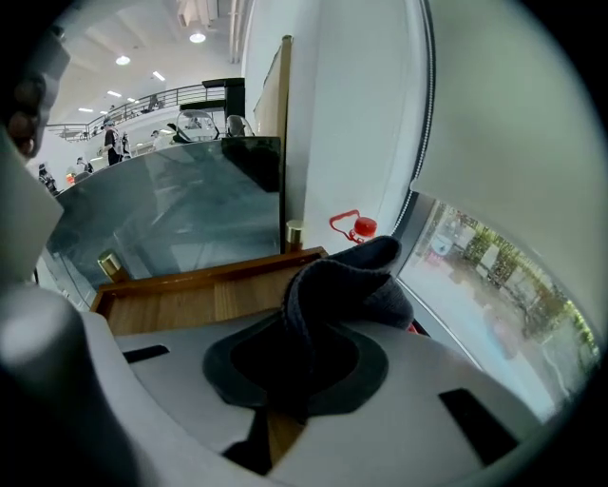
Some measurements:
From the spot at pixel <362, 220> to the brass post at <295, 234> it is 10.3 centimetres.
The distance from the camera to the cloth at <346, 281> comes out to 9.3 centimetres.
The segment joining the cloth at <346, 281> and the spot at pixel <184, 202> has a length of 17.9 centimetres.
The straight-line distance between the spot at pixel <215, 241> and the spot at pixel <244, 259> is 5.0 centimetres.
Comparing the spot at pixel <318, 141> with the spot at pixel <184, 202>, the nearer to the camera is the spot at pixel <184, 202>.
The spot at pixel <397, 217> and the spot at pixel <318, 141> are 26.4 centimetres apart.
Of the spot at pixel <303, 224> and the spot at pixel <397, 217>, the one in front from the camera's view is the spot at pixel <303, 224>.
